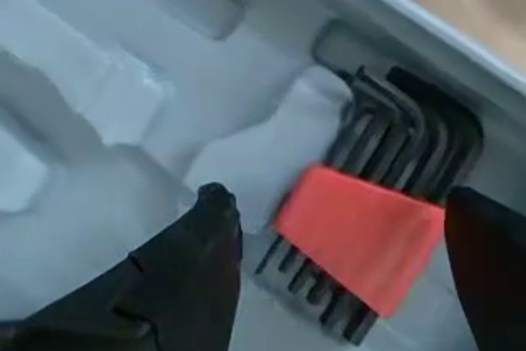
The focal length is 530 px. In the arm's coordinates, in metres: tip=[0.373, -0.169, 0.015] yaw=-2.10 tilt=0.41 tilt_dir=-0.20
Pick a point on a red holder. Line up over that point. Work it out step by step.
Red holder: pixel (359, 235)
Where the gripper would land: (352, 208)
Error right in the picture ≈ 0.001 m
Error up in the picture ≈ -0.006 m
Picture right, in the arm's axes = (cos(yaw), sin(yaw)) = (cos(-2.10), sin(-2.10)) = (-0.505, -0.863)
Picture up, in the arm's axes = (-sin(yaw), cos(yaw)) = (0.863, -0.505)
Move = error right × picture right + error up × picture up = 0.001 × (-0.505, -0.863) + (-0.006) × (0.863, -0.505) = (-0.006, 0.002) m
New position = tip + move = (0.373, -0.169) + (-0.006, 0.002) = (0.367, -0.167) m
Length of the move = √((-0.006)² + 0.002²) = 0.006 m
Already lined up (within 0.02 m)? 0.006 < 0.02, so yes
